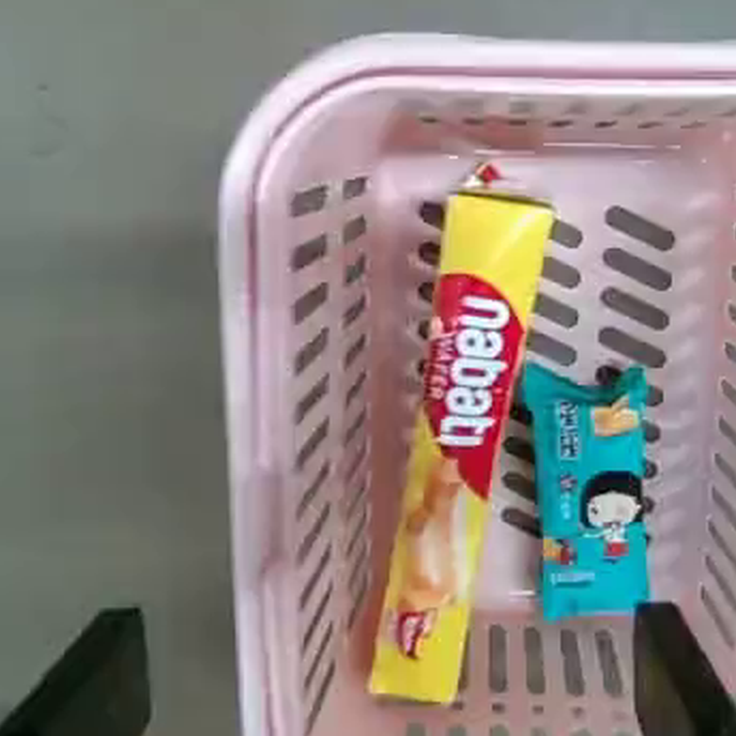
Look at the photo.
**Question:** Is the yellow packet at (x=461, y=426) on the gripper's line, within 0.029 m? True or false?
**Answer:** true

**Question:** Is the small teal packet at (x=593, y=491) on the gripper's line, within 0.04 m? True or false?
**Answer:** false

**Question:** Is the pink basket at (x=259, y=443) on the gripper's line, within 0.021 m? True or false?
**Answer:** false

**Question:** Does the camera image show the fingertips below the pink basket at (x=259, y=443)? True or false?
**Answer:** true

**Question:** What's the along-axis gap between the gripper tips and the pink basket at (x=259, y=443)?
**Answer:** 85 mm

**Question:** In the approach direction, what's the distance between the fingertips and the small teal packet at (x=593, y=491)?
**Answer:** 201 mm

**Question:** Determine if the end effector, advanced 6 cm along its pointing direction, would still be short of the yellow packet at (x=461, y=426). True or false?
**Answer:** true

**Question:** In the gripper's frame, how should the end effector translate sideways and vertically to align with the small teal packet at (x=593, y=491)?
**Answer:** right by 73 mm, then down by 43 mm

